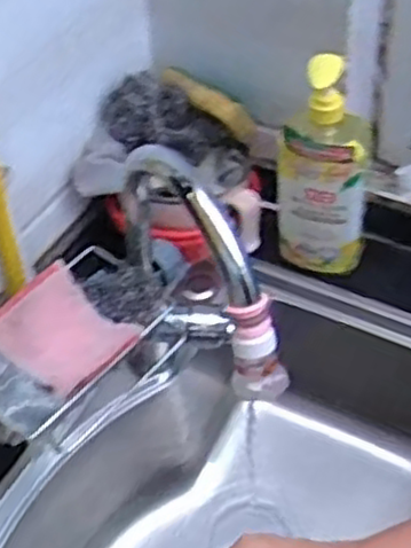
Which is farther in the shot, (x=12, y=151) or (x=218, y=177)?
(x=218, y=177)

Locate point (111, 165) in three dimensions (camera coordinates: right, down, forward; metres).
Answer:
(-0.102, -0.119, 0.894)

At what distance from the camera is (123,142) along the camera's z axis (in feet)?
3.045

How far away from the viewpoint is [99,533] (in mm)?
926

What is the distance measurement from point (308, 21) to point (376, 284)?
314mm

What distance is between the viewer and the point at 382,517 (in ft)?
3.104

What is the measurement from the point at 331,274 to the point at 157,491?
1.049 feet

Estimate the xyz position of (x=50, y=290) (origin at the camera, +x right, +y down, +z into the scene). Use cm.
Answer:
(-13.2, 1.3, 71.3)

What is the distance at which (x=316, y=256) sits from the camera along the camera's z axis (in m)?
0.943

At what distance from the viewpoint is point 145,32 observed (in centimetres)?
95.5

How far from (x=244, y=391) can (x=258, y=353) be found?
1.16 inches

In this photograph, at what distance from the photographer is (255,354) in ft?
1.914

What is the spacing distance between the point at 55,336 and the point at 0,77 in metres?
0.277

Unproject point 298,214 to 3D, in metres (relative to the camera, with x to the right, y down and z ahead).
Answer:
(0.104, -0.066, 0.905)

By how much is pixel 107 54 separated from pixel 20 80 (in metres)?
0.122

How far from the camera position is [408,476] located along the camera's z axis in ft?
3.050

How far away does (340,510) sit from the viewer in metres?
0.952

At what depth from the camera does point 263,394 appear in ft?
1.930

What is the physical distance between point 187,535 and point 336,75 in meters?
0.519

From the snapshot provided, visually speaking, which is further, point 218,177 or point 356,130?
point 218,177
